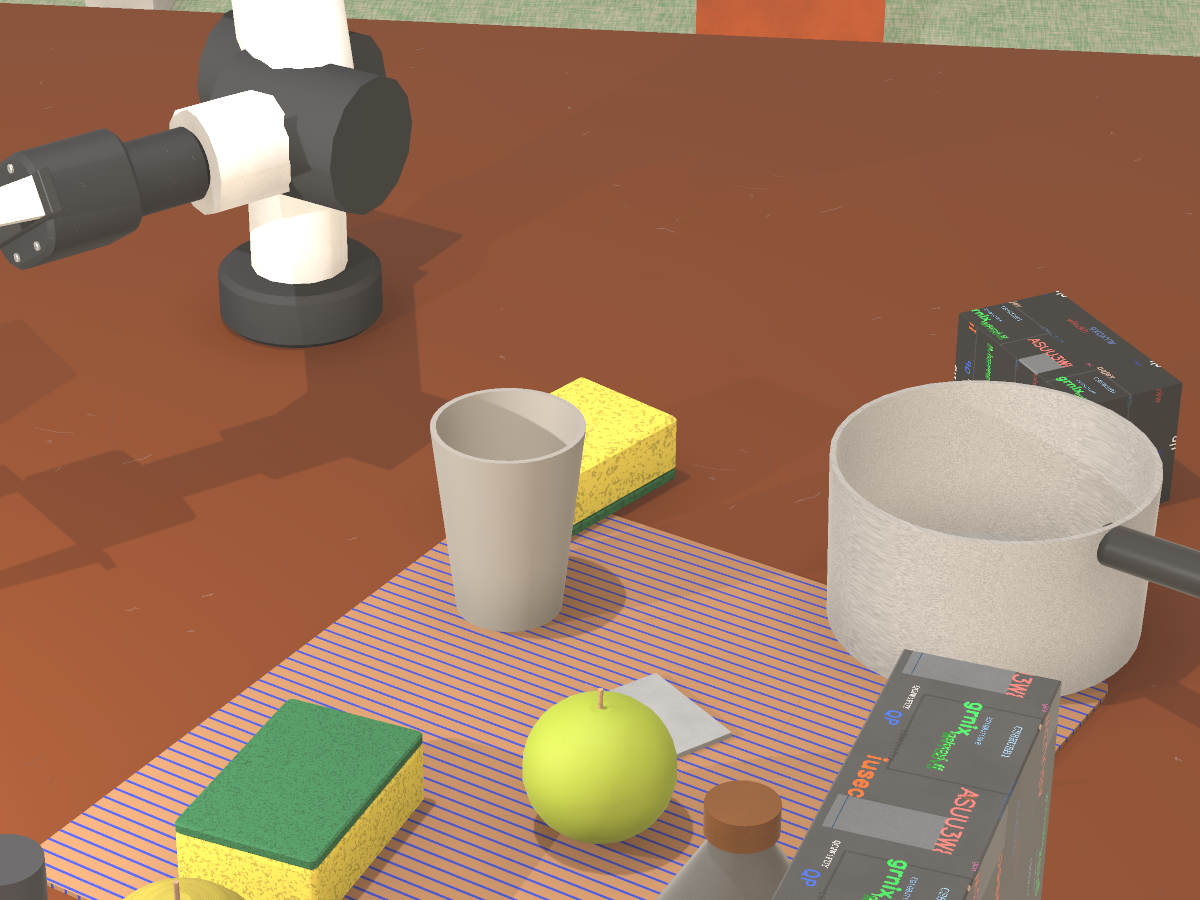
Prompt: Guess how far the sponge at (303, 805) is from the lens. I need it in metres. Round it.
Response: 1.5

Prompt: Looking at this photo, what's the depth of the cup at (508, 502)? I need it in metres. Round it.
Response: 1.6

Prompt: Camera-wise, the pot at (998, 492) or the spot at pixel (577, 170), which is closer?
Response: pot at (998, 492)

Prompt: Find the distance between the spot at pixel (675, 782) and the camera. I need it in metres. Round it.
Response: 1.5

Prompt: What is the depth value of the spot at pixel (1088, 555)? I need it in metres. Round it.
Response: 1.6

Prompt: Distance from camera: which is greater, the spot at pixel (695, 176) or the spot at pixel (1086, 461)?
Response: spot at pixel (695, 176)

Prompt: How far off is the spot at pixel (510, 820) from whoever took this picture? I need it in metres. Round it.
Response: 1.5

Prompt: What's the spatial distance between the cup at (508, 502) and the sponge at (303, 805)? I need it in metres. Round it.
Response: 0.2

